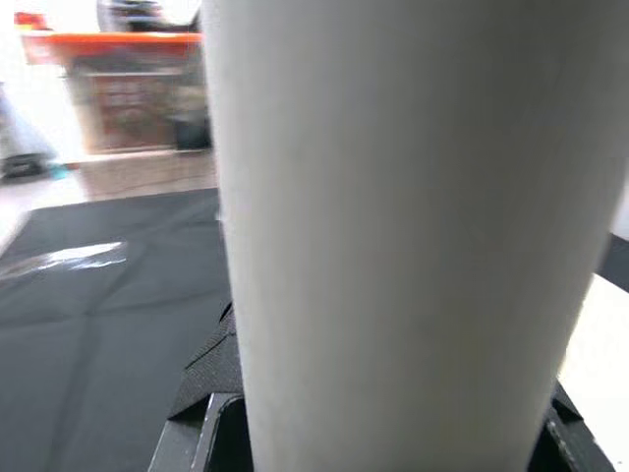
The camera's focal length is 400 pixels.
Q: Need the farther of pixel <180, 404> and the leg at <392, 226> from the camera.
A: pixel <180, 404>
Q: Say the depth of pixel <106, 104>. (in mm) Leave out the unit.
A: 951
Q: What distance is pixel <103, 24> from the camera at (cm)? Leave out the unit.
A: 97.8
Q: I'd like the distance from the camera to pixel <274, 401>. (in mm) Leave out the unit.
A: 61
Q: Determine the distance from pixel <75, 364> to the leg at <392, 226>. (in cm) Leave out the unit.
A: 38.0
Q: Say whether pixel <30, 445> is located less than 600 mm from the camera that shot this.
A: yes
